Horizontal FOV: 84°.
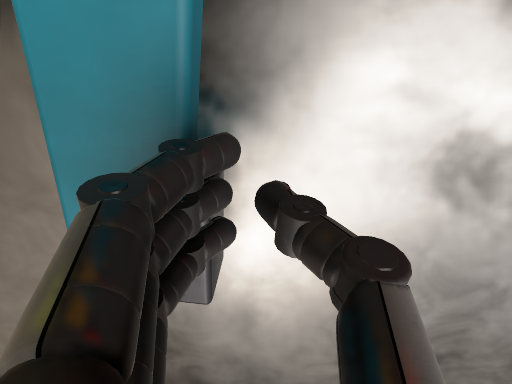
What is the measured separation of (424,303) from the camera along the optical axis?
0.879 ft

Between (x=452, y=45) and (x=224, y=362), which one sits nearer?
(x=452, y=45)

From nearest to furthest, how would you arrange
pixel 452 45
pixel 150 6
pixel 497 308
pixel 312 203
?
pixel 150 6, pixel 312 203, pixel 452 45, pixel 497 308

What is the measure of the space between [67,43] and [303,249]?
0.113m

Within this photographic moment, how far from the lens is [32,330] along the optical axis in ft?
0.136

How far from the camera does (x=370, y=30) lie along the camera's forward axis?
0.532 feet

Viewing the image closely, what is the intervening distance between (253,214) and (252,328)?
0.493 feet

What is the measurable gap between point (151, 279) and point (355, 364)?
5.9cm

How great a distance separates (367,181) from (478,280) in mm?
147

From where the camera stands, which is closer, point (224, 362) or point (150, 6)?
point (150, 6)

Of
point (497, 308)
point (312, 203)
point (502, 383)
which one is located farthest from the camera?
point (502, 383)

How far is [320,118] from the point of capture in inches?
7.46

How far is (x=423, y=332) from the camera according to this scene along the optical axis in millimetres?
71

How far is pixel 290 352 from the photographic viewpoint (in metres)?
0.324

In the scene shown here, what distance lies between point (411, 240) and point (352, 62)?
0.494 feet

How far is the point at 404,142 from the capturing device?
19.3 centimetres

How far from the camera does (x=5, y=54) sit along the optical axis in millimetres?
185

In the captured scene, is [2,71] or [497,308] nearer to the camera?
[2,71]

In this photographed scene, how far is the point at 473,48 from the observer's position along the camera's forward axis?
16.3 centimetres

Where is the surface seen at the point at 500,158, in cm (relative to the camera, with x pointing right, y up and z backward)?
(16.7, 2.3, -19.3)

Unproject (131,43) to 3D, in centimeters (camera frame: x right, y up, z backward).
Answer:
(-4.4, 5.2, -10.0)

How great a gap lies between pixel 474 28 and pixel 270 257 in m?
0.209

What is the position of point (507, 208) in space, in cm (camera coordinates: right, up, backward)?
(18.8, -1.2, -21.2)
